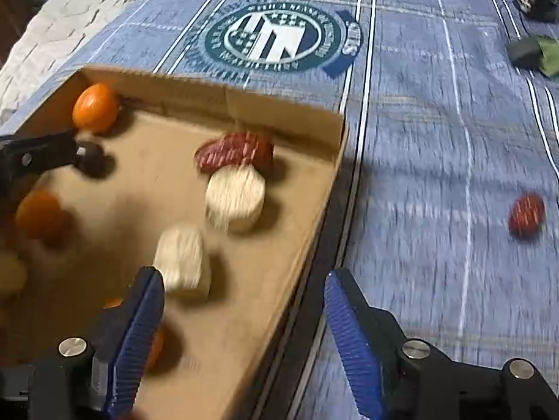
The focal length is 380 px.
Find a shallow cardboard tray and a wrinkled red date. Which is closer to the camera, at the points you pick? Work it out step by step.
Shallow cardboard tray: at (217, 342), depth ≈ 16.2 cm
Wrinkled red date: at (241, 146), depth ≈ 20.2 cm
Compare the depths: 16.2 < 20.2
Closer to the camera: shallow cardboard tray
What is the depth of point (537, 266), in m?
0.152
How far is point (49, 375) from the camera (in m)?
0.064
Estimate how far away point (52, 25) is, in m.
0.779
